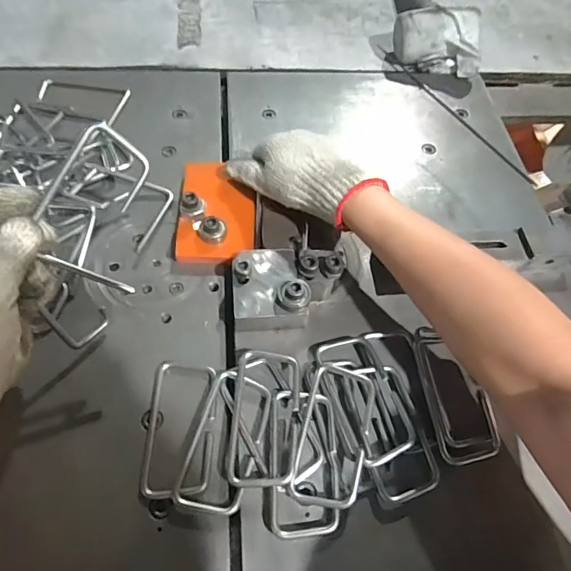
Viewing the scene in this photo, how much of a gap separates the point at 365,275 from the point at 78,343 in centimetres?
26.8

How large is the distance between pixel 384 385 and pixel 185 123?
0.381 m

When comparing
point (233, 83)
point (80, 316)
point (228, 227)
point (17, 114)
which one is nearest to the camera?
point (80, 316)

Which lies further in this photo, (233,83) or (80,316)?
(233,83)

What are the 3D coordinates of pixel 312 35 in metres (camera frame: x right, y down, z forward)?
(0.041, -0.375, 0.657)

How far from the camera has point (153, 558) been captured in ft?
1.016

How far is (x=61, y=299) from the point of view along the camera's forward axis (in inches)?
15.53

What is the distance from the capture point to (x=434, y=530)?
33.1 centimetres

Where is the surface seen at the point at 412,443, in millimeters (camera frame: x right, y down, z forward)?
(100, 123, 342)

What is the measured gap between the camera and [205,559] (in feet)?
1.024

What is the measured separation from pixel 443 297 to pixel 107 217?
33.3cm

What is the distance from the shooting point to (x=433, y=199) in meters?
0.502

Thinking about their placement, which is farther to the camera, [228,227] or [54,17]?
[54,17]

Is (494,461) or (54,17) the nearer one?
(494,461)

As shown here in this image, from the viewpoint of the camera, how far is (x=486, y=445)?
1.162ft

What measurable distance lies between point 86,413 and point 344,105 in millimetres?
471

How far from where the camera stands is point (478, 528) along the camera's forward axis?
33.5 cm

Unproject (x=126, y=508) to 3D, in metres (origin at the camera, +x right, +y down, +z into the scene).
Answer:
(-0.117, 0.164, 0.322)

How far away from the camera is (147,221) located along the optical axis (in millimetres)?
451

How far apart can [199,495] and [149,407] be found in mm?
80

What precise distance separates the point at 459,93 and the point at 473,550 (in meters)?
0.540

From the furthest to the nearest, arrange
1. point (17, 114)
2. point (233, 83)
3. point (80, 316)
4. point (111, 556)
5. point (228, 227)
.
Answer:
point (233, 83), point (17, 114), point (228, 227), point (80, 316), point (111, 556)

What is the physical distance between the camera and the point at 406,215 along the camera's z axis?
35.2cm
